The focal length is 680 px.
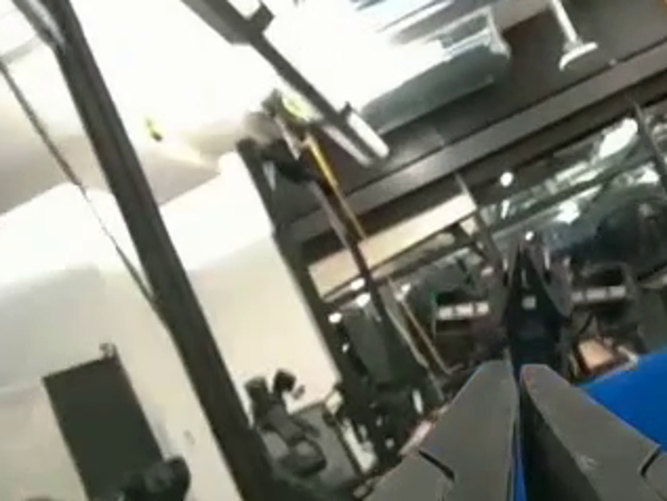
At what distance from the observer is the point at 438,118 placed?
231.11 inches

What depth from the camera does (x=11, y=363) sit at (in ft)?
14.544

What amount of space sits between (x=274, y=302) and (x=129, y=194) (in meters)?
3.504

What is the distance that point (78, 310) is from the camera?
4363mm

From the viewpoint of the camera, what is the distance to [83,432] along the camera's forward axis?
4120 millimetres

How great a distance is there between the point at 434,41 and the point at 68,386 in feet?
11.143

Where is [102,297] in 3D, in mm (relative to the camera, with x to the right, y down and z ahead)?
(-1319, 282, 4335)

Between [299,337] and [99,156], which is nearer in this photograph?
[99,156]

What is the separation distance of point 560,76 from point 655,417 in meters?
5.533

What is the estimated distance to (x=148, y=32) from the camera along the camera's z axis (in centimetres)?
347.2

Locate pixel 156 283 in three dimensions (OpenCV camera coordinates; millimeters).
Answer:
(-192, 37, 821)

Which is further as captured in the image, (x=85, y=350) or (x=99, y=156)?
(x=85, y=350)

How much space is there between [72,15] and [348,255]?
4.293 m

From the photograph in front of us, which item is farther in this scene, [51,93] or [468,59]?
[468,59]

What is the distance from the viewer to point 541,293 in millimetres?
548

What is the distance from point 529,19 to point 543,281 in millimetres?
5758

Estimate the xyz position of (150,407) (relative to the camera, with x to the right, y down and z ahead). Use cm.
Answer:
(-102.5, 90.7, 418.8)

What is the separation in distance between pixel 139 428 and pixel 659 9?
5.009 m

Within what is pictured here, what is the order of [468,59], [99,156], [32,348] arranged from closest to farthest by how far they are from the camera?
[99,156] → [32,348] → [468,59]

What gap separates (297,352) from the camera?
418.7cm

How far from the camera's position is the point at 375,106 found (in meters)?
5.625

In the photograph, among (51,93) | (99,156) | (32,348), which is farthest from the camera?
(32,348)

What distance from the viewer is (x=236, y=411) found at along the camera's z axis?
33.06 inches
